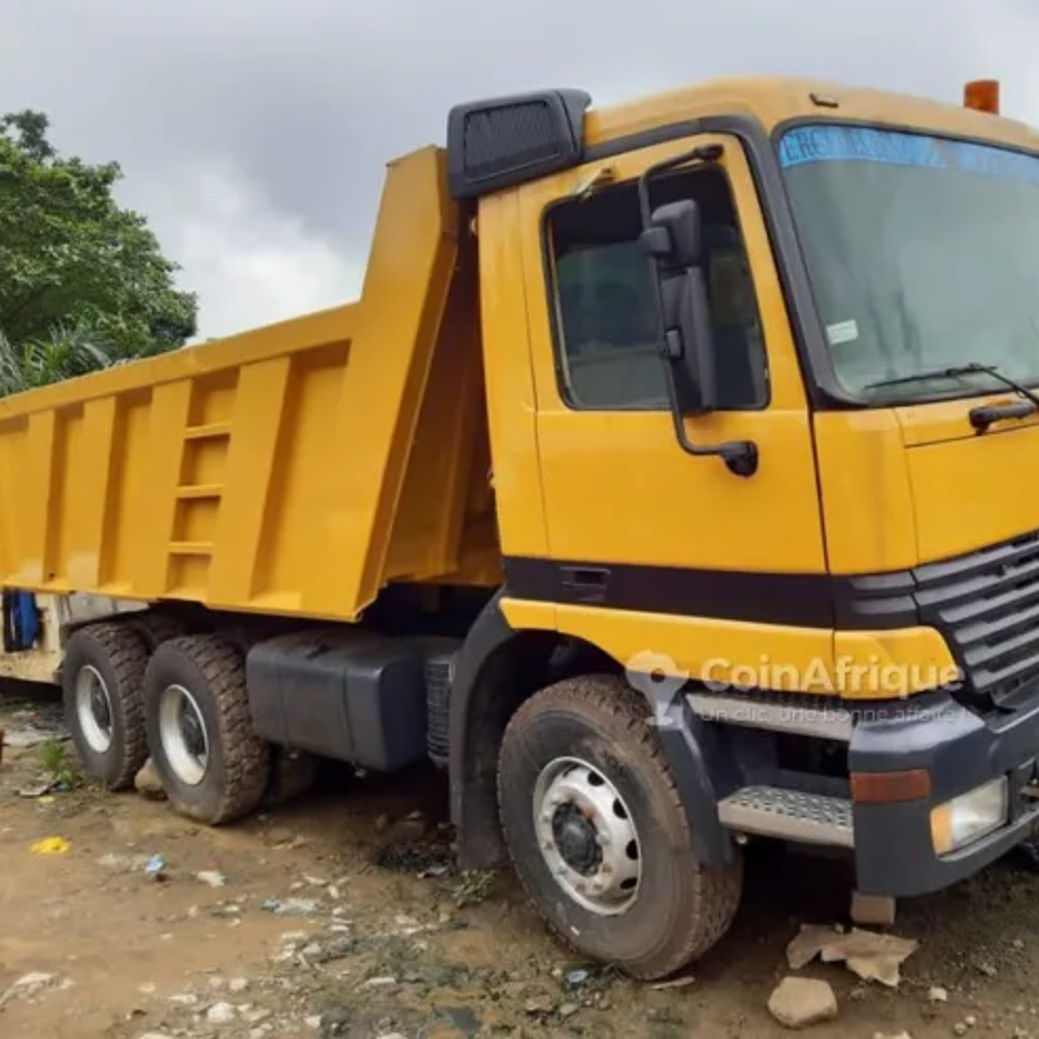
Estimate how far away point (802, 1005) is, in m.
3.254
